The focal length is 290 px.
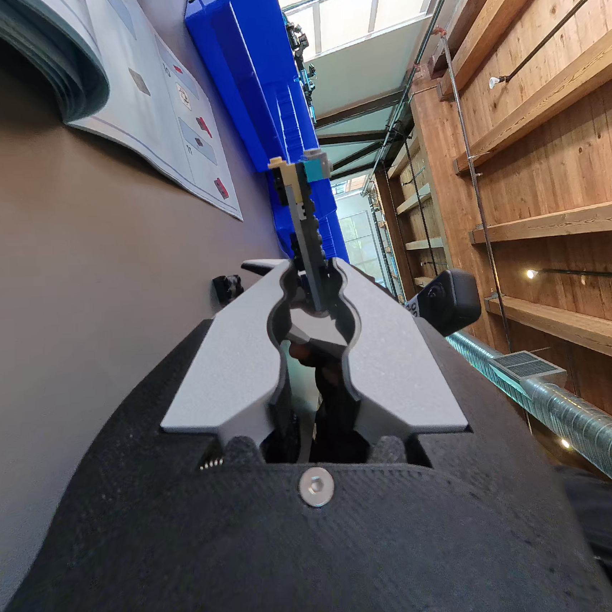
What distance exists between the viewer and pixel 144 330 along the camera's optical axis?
0.416 ft

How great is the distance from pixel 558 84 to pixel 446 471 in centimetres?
380.2

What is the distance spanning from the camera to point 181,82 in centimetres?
23.1

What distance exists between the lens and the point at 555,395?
9.280 feet

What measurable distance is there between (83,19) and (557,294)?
479.3 centimetres

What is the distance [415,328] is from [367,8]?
4.719m

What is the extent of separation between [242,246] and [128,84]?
0.486ft

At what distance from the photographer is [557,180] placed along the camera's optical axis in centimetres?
307.2

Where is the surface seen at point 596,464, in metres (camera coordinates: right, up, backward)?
(2.471, -1.344, -2.454)

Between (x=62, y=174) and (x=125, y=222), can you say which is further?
(x=125, y=222)

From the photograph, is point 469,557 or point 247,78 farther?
point 247,78

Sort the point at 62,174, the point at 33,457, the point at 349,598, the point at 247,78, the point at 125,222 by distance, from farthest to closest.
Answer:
the point at 247,78 > the point at 125,222 > the point at 62,174 > the point at 33,457 > the point at 349,598

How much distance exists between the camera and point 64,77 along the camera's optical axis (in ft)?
0.303

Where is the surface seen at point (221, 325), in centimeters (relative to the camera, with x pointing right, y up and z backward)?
(-2.7, -0.6, -9.3)

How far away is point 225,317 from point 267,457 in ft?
0.527

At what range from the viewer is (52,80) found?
3.65 inches

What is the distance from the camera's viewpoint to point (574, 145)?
2.744m

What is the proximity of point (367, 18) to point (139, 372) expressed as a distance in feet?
15.871

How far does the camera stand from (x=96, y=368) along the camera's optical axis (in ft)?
0.332

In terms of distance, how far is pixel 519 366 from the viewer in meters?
3.377

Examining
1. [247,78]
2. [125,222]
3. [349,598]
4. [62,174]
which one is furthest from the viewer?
[247,78]

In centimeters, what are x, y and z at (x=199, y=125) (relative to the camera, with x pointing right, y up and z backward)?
(-9.2, 15.6, -24.5)

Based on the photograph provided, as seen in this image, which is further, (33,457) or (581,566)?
(33,457)
